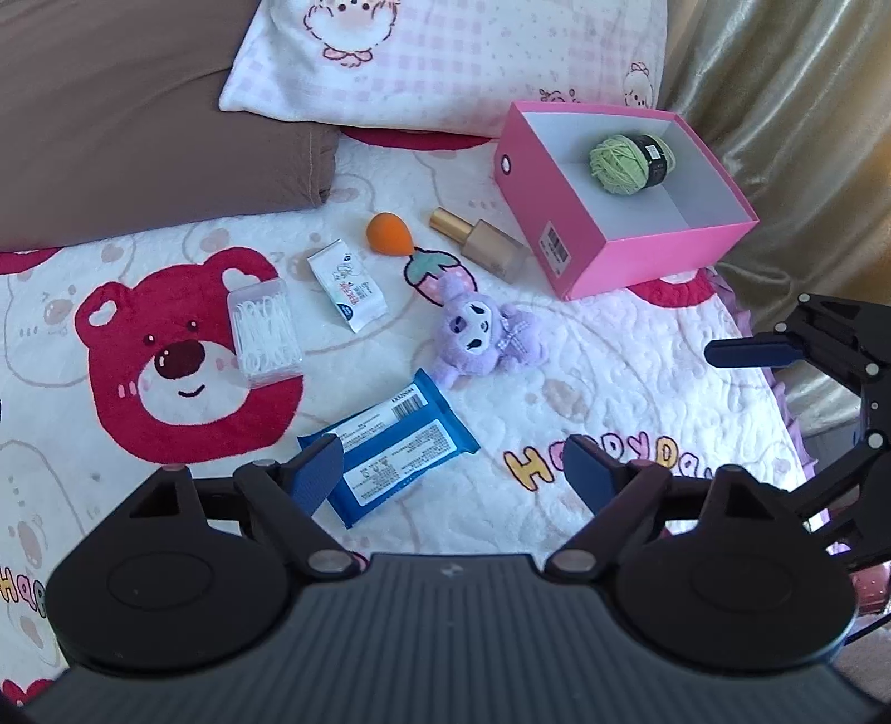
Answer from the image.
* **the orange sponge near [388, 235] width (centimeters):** 4.4
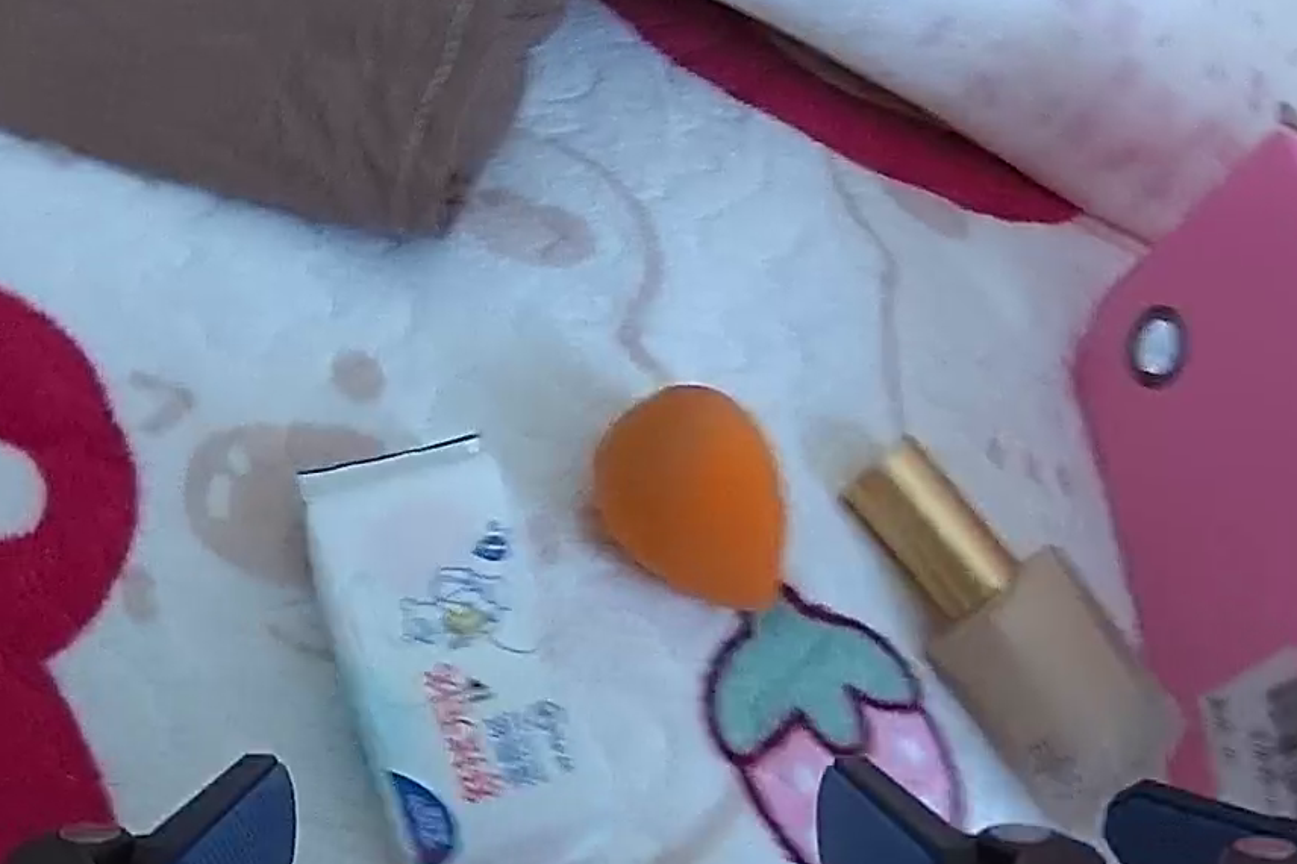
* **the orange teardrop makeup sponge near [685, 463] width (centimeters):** 4.0
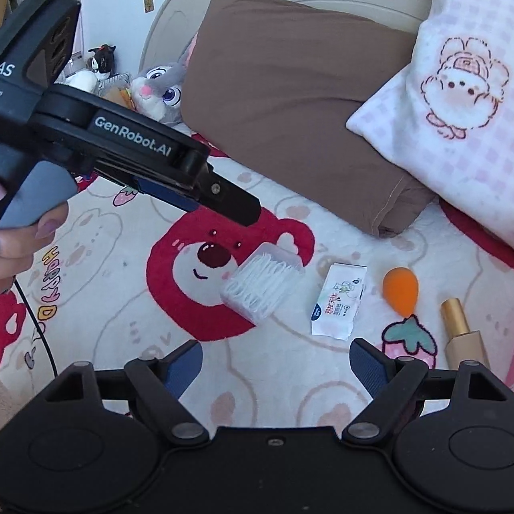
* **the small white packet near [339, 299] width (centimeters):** 4.3
